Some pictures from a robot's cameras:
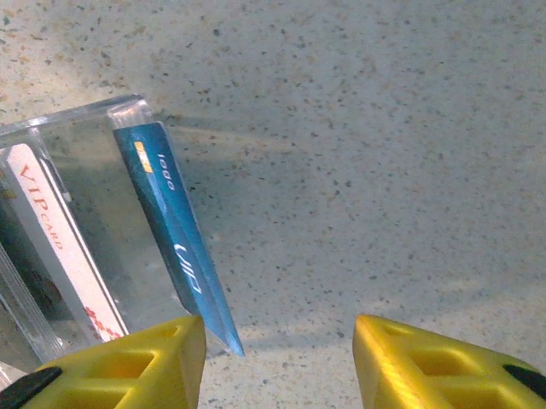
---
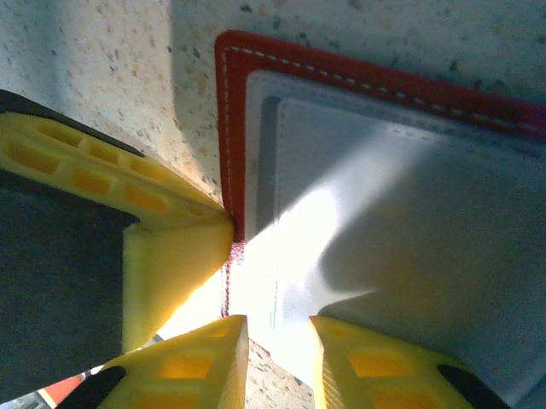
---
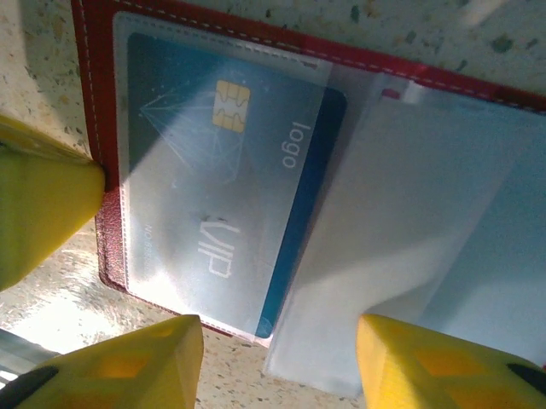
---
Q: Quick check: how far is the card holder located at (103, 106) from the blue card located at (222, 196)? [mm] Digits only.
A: 43
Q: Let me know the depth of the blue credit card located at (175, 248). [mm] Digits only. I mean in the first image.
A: 129
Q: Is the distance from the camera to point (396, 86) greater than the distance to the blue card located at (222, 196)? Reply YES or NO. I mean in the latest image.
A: NO
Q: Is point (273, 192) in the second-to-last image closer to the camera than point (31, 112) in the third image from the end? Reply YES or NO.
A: YES
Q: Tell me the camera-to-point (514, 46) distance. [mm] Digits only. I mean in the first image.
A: 215
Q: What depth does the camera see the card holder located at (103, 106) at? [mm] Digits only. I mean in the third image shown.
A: 95
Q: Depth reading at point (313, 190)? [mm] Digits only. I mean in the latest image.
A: 87
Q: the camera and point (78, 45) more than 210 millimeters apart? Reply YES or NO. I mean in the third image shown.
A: NO
